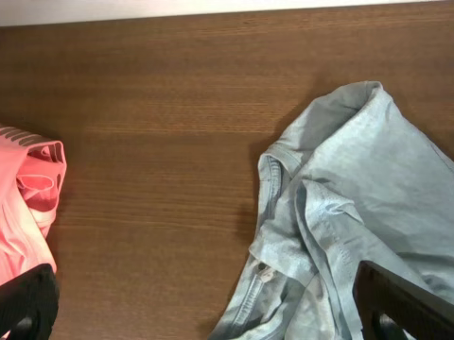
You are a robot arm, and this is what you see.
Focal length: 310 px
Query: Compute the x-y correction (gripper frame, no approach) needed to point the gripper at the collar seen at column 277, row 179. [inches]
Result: Move the gripper 2.7 inches right and 2.6 inches down.
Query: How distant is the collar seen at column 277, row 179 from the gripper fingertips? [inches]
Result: About 8.5 inches from the collar seen at column 277, row 179.
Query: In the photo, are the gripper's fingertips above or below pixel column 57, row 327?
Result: In the photo, the gripper's fingertips are above pixel column 57, row 327.
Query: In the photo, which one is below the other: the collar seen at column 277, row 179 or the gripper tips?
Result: The gripper tips appear below the collar seen at column 277, row 179 in the photo.
